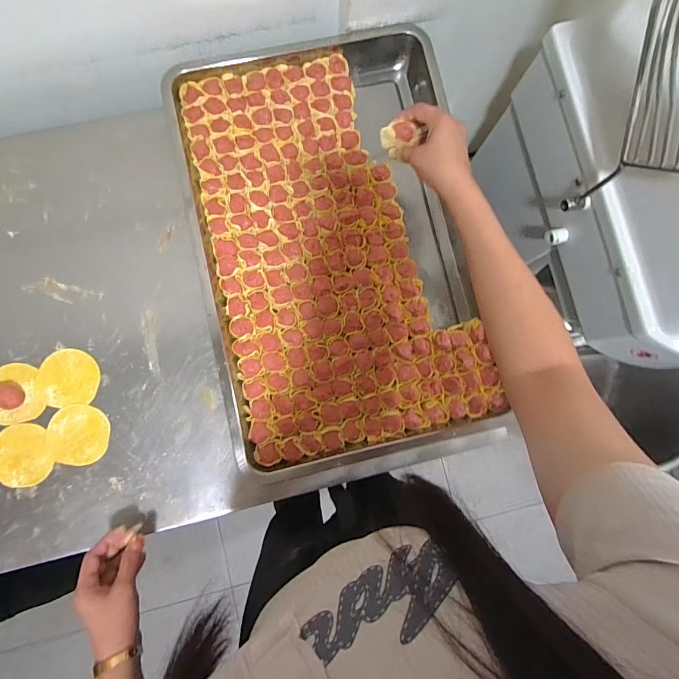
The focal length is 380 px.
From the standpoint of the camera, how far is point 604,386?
1038mm

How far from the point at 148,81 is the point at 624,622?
0.77 metres

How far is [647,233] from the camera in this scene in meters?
0.49

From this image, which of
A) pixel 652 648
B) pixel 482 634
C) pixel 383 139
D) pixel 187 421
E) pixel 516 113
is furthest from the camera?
pixel 516 113

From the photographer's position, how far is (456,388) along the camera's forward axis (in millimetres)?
511

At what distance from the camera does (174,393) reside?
1.741ft

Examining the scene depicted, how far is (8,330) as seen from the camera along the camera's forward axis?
52.8 cm

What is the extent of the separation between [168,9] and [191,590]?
141.6 cm

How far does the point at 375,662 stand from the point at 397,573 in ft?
0.15

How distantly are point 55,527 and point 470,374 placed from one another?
1.936 feet

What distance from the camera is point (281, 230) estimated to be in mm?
529

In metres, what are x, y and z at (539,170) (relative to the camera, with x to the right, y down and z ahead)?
(0.325, -0.275, 0.615)

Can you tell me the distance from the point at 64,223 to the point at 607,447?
68.2 cm

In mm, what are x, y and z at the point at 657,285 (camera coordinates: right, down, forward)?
(414, -70, 494)

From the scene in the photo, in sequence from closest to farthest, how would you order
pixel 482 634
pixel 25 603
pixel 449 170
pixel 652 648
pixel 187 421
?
pixel 652 648 < pixel 482 634 < pixel 449 170 < pixel 187 421 < pixel 25 603

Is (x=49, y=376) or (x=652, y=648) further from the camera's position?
(x=49, y=376)

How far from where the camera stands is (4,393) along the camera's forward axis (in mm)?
502

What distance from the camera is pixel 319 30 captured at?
55.2 centimetres

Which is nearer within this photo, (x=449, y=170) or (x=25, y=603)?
(x=449, y=170)

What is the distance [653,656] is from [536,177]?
0.65 metres

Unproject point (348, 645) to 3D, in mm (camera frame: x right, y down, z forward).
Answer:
(5, 170, 211)

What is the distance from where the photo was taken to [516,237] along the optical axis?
721 mm
